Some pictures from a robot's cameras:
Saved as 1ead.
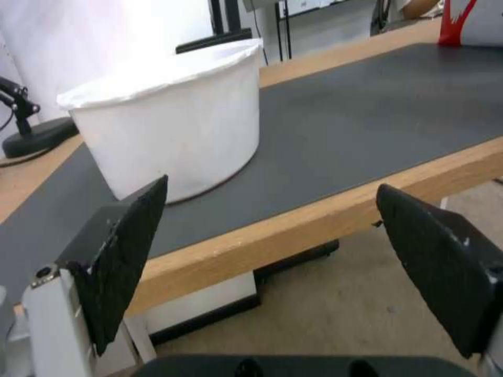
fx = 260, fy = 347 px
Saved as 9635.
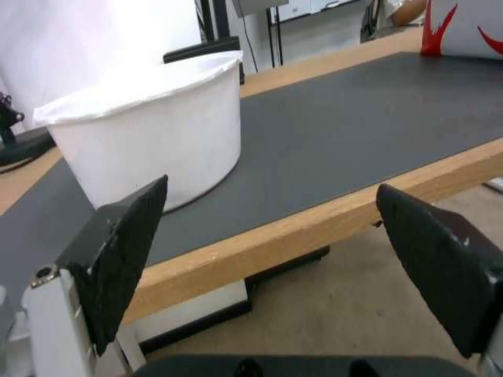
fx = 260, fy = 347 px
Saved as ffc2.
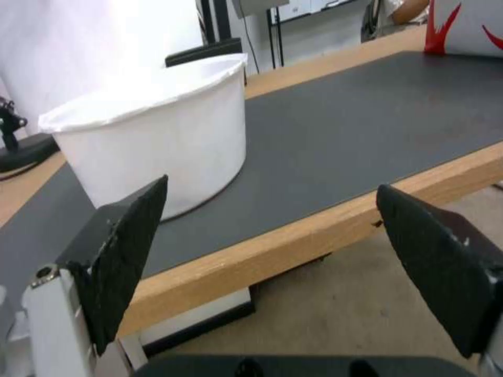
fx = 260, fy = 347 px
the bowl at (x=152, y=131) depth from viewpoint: 0.223 meters
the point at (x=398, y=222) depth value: 0.105 meters
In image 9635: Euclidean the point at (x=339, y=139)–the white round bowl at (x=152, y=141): 0.230 meters
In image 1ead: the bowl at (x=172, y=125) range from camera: 0.231 meters
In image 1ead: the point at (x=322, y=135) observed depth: 0.331 meters
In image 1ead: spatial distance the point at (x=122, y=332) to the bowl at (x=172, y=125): 0.983 meters
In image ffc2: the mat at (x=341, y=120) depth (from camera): 0.382 meters
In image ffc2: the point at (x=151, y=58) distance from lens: 0.744 meters
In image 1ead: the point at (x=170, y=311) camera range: 1.078 meters
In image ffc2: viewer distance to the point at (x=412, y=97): 0.391 meters
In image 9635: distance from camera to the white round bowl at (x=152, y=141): 0.233 meters
